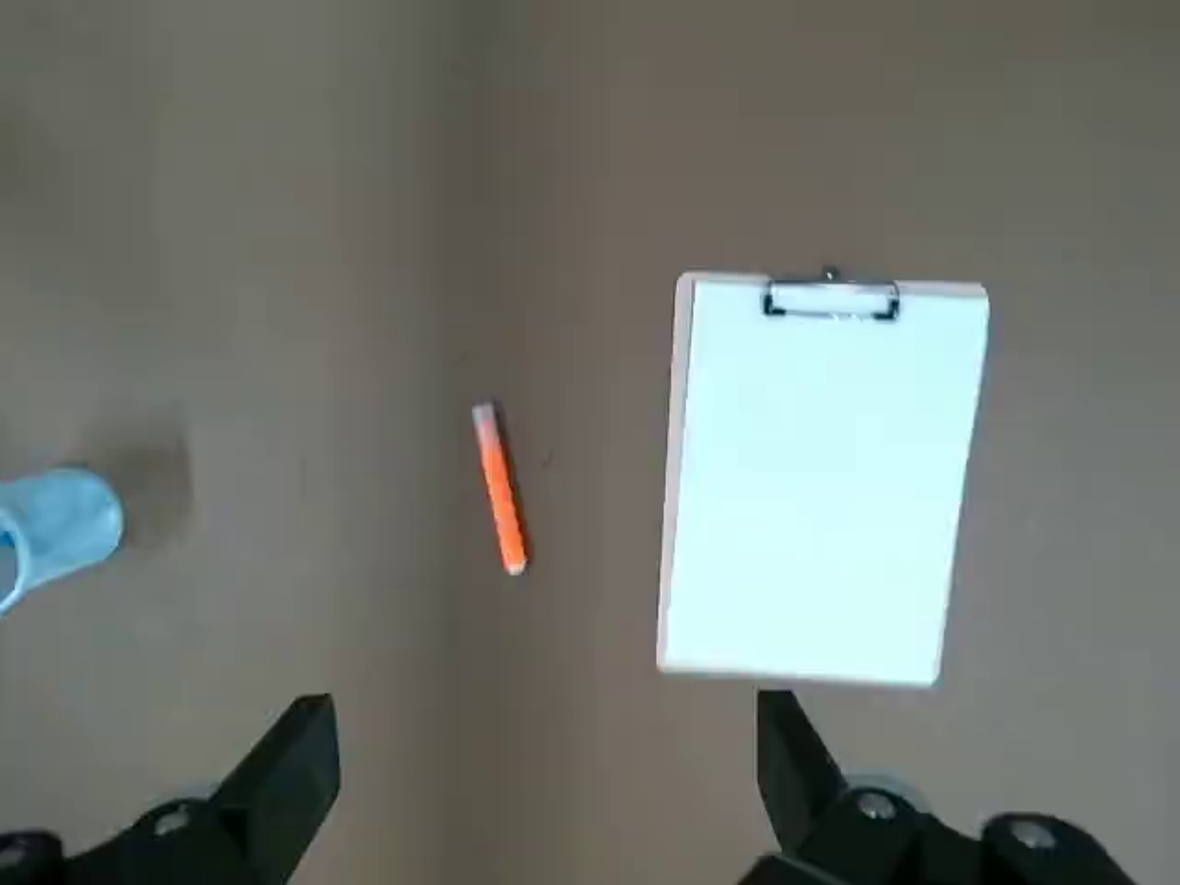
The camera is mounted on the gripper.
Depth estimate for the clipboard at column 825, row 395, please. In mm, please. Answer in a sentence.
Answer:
Relative to the camera, the clipboard at column 825, row 395 sits at a depth of 527 millimetres.
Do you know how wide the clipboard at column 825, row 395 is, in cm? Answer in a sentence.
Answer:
Side to side, the width of the clipboard at column 825, row 395 is about 22.2 centimetres.
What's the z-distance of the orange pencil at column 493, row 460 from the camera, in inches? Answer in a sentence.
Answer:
The distance from the camera to the orange pencil at column 493, row 460 is 21.4 inches.
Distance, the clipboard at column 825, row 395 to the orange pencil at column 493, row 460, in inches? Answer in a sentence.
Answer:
The orange pencil at column 493, row 460 lies at a distance from the clipboard at column 825, row 395 of about 9.9 inches.
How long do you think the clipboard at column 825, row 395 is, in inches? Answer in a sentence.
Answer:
The actual length of the clipboard at column 825, row 395 is close to 12.4 inches.
